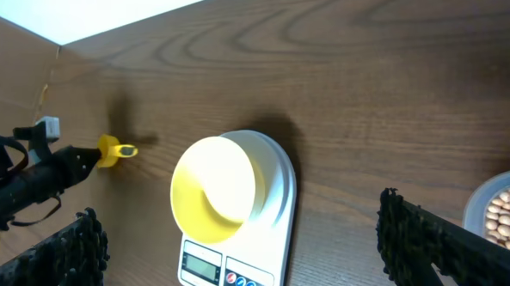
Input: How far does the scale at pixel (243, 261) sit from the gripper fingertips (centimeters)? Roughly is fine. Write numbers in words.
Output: Twenty-seven centimetres
